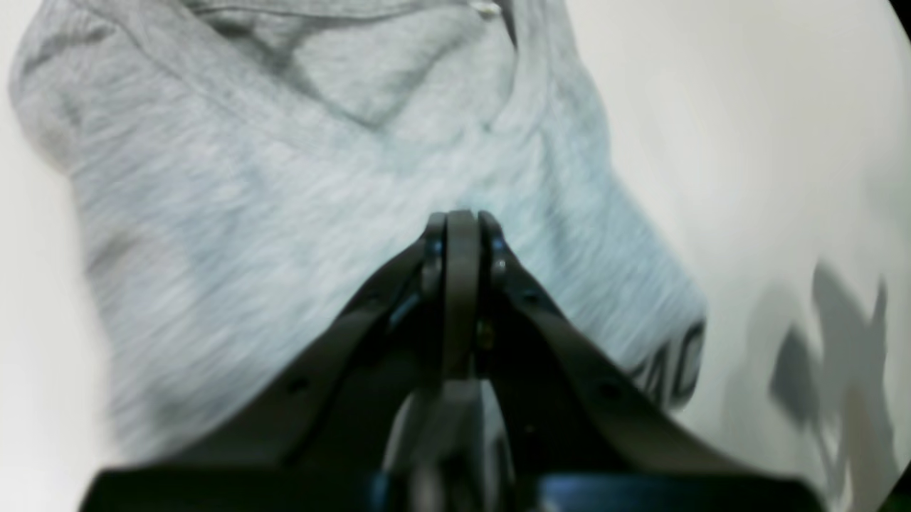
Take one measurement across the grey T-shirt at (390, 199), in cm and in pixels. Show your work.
Physical span: about 24.7 cm
Endpoints: (81, 230), (615, 178)
Span in pixels = sqrt((615 - 81)^2 + (230 - 178)^2) = 537 px
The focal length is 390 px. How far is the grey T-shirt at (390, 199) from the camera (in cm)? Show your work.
Depth = focal length * physical span / span in pixels = 390 * 24.7 / 537 = 17.9 cm
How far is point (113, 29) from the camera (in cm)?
16.2
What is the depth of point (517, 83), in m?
0.214
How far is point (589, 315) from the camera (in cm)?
19.7
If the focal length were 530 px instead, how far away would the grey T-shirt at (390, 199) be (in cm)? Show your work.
Depth = focal length * physical span / span in pixels = 530 * 24.7 / 537 = 24.4 cm
